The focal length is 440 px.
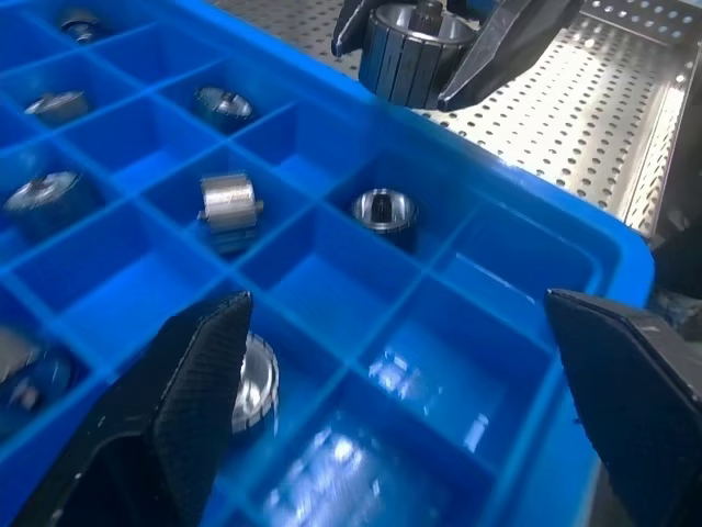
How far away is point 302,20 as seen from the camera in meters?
0.416

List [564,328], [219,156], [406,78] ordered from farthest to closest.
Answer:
[219,156] > [406,78] > [564,328]

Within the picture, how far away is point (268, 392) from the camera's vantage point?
152 mm

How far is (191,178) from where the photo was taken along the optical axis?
19.7 cm

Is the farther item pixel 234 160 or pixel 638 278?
pixel 234 160

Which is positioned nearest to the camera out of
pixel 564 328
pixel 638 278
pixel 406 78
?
pixel 564 328

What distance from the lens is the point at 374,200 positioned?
0.692 ft

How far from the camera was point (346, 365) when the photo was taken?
15.3cm

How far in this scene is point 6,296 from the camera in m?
0.152

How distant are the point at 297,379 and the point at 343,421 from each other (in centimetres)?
2.5

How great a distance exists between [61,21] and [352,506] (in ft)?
1.024

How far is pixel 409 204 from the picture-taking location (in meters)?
0.214

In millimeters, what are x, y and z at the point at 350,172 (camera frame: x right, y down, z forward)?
(-1, -46, 205)

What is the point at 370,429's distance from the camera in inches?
6.53

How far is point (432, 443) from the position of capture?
0.486 feet

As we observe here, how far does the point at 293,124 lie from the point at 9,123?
143 millimetres

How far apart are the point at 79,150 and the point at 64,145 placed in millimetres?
13

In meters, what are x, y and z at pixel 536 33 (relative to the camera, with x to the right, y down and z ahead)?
(0.055, -0.070, 0.125)

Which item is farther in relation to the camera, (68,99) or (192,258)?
(68,99)

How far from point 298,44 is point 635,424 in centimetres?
40.0

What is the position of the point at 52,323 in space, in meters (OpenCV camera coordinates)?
(-0.102, 0.019, 0.145)

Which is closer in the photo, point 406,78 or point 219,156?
point 406,78
